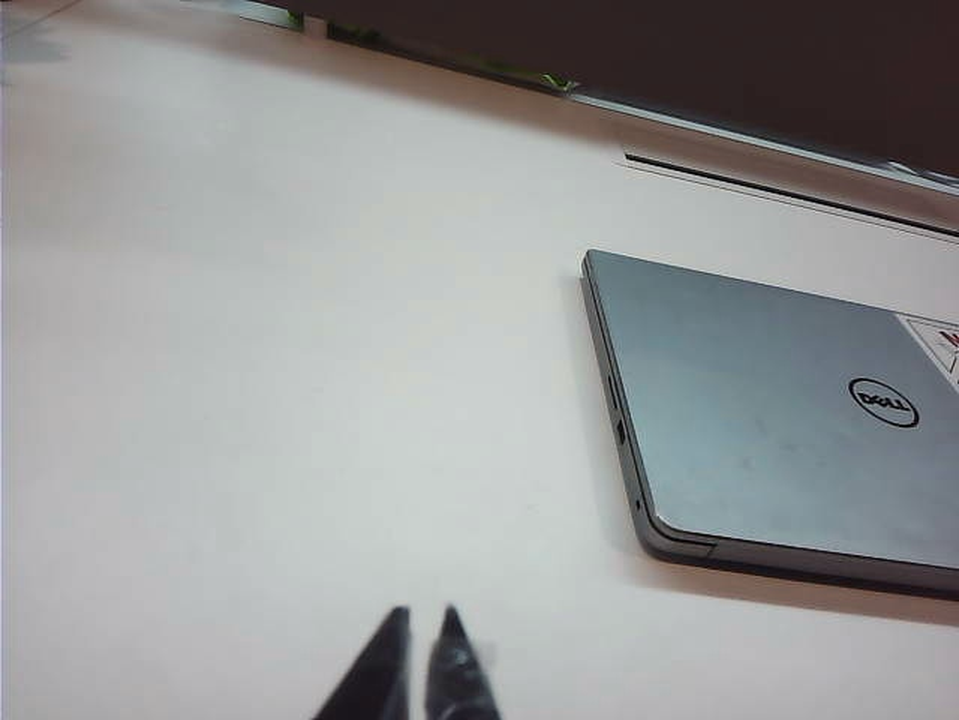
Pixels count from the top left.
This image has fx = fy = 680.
The lid lies ahead of the gripper tips, along the gripper axis, by 0.233 meters.
The lateral offset of the dark oval logo from the gripper fingertips is 0.226 meters right.
Measured along the approach axis, the fingertips are short of the dark oval logo by 0.262 meters.
For the fingers to line up with the lid, the hand should shift 0.140 meters right.
